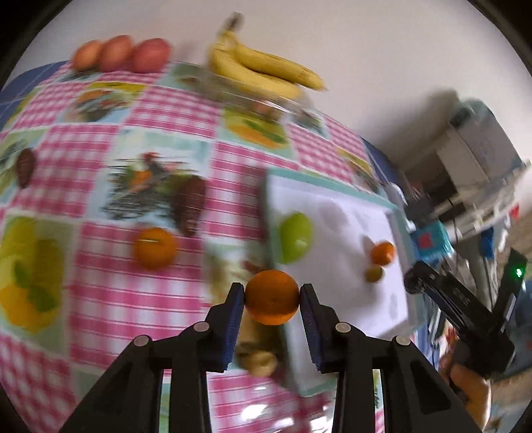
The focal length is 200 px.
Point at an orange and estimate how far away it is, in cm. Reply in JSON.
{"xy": [272, 292], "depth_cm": 11.5}
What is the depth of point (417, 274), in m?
0.17
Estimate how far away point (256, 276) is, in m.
0.12
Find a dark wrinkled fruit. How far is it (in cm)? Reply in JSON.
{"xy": [189, 202], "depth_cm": 15.9}
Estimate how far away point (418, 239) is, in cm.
41.6
